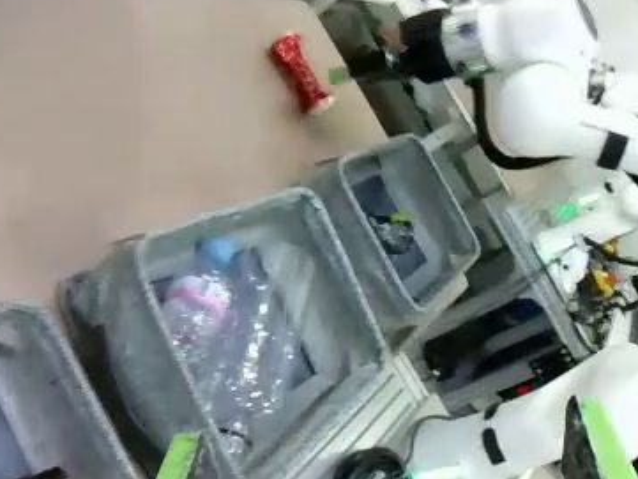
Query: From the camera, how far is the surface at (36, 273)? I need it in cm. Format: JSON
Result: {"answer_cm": 51.4}
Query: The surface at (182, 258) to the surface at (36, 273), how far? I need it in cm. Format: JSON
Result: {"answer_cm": 14.6}
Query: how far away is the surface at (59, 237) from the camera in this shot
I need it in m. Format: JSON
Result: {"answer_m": 0.547}
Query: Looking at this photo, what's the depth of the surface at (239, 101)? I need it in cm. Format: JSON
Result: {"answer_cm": 84.2}
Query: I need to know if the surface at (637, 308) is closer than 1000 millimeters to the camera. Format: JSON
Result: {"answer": false}
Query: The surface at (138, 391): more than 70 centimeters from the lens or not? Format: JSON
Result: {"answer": false}
